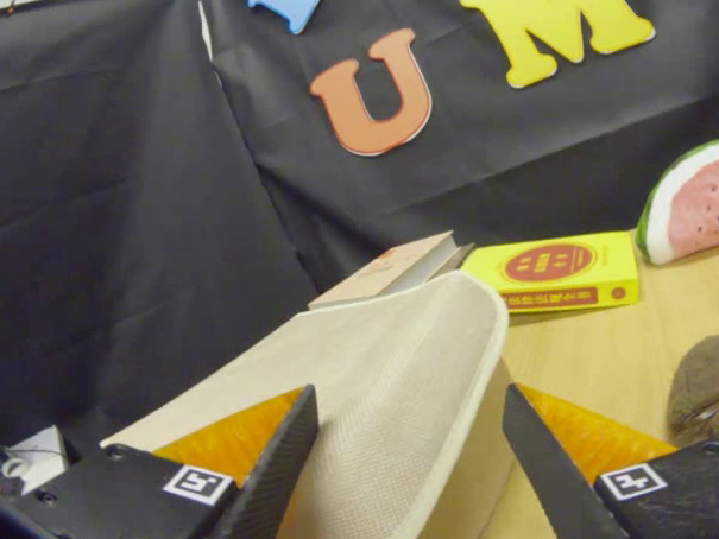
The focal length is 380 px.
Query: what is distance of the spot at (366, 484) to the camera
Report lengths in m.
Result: 0.115 m
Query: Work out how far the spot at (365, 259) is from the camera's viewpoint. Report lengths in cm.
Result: 105.7 cm
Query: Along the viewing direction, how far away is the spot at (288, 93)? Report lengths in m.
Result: 0.965 m
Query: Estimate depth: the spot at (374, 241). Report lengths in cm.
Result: 100.1 cm
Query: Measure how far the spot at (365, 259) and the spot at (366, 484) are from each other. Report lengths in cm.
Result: 94.9 cm
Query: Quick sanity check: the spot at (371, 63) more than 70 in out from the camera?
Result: no
